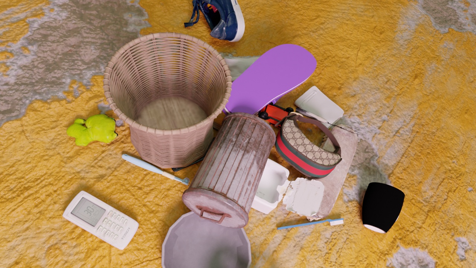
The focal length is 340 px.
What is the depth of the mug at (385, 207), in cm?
81.1
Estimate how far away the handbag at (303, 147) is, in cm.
79.1
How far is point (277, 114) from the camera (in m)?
0.833
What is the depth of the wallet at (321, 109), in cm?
91.0
